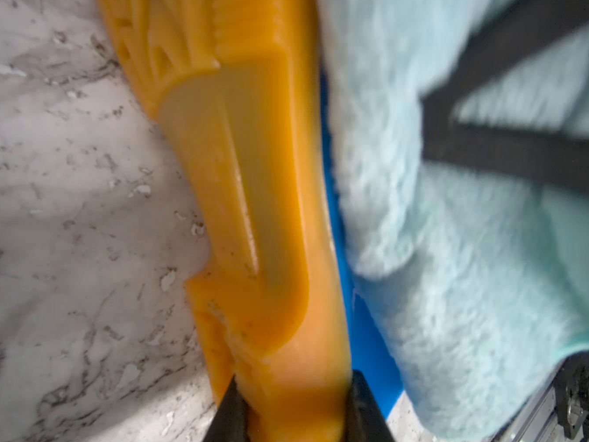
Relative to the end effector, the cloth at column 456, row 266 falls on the right.
